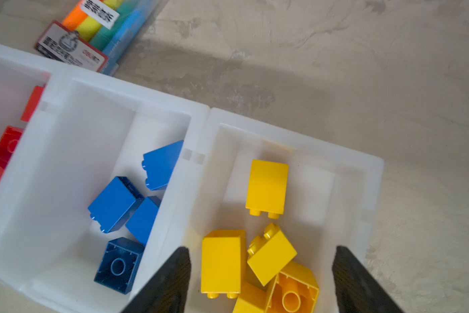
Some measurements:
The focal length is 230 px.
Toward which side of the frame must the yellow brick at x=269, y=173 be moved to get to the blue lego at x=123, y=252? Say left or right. Left.
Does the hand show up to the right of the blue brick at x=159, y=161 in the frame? Yes.
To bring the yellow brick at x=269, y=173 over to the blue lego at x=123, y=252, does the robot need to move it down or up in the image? Down.
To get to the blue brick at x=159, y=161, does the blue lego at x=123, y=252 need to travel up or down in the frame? Up.
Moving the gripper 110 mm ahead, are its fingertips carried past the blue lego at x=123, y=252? Yes.
